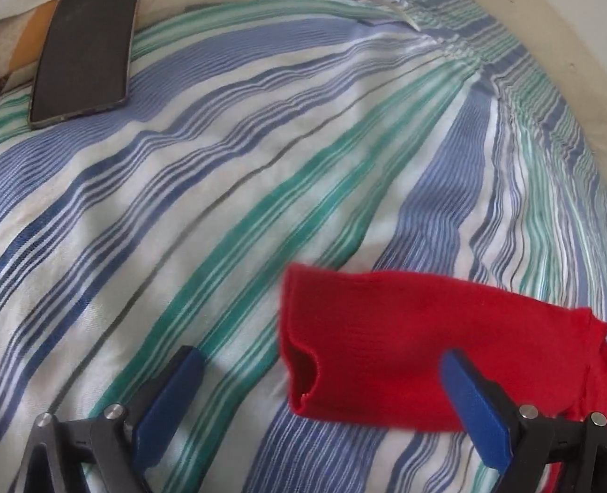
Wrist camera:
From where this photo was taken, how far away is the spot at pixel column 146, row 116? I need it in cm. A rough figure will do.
13
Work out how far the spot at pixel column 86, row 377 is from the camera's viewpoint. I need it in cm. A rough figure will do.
7
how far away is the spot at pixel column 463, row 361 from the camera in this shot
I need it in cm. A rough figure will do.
9
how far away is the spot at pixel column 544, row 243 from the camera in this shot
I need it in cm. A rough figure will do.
25
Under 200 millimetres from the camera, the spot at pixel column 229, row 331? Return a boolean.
True
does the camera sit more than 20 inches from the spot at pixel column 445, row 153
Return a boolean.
False
